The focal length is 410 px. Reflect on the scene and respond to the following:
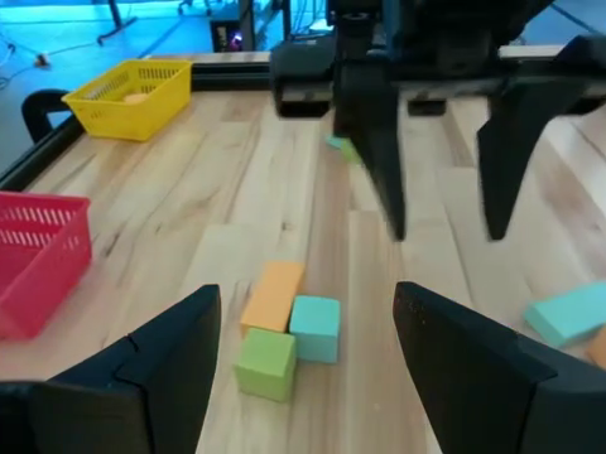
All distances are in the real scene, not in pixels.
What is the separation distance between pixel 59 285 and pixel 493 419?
31.4 cm

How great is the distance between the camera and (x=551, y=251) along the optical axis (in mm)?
345

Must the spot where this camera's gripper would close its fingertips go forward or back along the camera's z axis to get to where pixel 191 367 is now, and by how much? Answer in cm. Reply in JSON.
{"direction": "back", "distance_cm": 3.2}

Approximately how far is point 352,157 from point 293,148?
0.073m

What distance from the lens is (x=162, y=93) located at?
51.2 cm

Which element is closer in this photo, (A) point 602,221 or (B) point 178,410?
(B) point 178,410

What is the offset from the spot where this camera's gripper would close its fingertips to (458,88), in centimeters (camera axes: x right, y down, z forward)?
(7.7, -9.0, 10.3)

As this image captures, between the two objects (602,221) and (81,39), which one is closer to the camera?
(602,221)

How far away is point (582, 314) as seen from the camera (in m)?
0.277

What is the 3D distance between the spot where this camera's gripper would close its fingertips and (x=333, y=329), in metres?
0.148

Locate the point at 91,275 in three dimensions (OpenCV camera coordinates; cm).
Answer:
(-17.8, 4.1, 32.9)

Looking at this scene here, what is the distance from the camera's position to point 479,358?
0.236 ft

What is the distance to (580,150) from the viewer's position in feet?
1.532

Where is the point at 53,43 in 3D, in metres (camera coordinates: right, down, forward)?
(-2.461, -1.815, 3.824)

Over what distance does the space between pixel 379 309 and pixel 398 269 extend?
4.6 centimetres

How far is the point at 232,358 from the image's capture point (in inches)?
10.59

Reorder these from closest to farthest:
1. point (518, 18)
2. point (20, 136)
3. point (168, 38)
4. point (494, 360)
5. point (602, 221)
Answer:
point (494, 360) → point (518, 18) → point (602, 221) → point (20, 136) → point (168, 38)

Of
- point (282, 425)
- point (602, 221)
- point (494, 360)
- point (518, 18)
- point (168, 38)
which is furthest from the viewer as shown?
point (168, 38)

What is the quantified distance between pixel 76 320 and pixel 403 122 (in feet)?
1.413

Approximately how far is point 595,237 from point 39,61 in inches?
168.86

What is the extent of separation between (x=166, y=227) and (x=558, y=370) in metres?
0.356

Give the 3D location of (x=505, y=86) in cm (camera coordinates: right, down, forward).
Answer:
(10.0, -7.0, 21.2)

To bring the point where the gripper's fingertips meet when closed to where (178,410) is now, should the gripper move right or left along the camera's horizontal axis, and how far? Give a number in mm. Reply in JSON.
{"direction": "left", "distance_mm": 23}

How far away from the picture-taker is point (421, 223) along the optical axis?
1.235 ft

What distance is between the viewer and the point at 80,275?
1.062 feet

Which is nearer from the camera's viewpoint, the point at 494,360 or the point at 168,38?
the point at 494,360

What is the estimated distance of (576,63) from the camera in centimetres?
20.4
